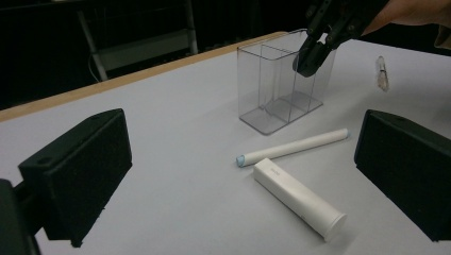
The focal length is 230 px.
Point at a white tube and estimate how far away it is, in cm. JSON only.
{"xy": [321, 216], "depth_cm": 18.3}
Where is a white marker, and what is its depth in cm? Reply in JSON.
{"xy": [249, 158], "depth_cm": 25.7}
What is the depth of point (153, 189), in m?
0.241
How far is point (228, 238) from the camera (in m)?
0.195
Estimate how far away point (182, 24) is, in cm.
218.5
